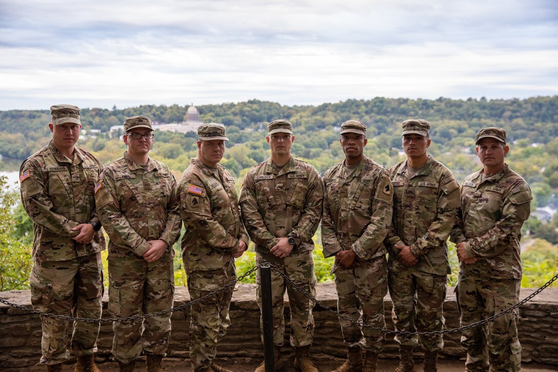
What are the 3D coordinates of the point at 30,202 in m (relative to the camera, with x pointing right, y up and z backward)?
(-2.14, -0.14, -3.97)

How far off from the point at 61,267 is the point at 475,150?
12.9ft

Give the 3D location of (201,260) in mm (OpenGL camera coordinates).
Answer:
(-698, -677, -4164)

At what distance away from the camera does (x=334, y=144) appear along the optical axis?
23.6m

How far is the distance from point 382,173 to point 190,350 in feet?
8.10

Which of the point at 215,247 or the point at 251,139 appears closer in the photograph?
the point at 215,247

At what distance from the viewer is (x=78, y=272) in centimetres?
420

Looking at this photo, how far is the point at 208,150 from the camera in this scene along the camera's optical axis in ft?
14.0

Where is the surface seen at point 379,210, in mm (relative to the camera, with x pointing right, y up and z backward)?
(919, -221, -4223)

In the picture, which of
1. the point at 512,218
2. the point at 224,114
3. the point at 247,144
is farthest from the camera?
the point at 224,114

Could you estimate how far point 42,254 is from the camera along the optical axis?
4043 millimetres

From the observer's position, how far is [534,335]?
4793 millimetres

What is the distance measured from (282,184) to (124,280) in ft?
5.46

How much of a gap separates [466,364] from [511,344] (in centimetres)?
48

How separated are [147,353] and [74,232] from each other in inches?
50.1

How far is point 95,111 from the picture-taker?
77.0 ft

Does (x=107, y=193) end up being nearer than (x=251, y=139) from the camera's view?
Yes

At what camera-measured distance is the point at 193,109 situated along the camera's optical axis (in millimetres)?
29469

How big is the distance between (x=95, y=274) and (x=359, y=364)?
2623 millimetres

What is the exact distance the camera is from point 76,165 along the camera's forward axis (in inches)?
166

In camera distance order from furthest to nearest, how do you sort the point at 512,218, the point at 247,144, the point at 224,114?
the point at 224,114 → the point at 247,144 → the point at 512,218

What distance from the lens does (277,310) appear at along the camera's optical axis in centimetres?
438

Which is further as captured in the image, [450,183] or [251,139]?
[251,139]
